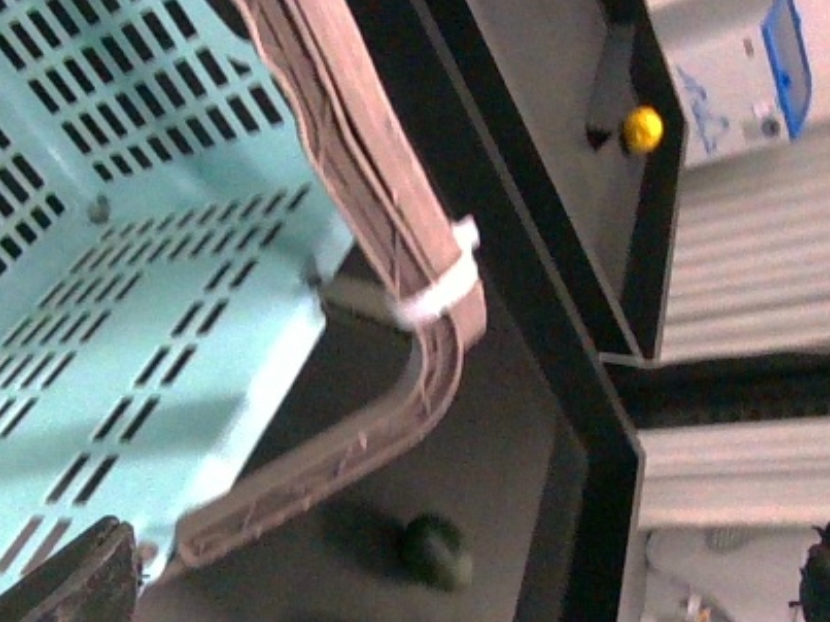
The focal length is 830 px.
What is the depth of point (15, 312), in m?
0.446
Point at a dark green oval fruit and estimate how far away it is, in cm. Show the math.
Pixel: (435, 555)
Opposite edges: (436, 515), (436, 588)
Apparent size = 588 - 515 = 73 px
Real size ≈ 6.2 cm
Distance = focal length × real size / apparent size = 830 × 6.2 / 73 = 70.5 cm
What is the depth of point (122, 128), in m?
0.467
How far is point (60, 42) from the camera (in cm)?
44.0
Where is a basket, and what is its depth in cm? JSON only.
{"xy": [42, 227], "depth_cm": 47.2}
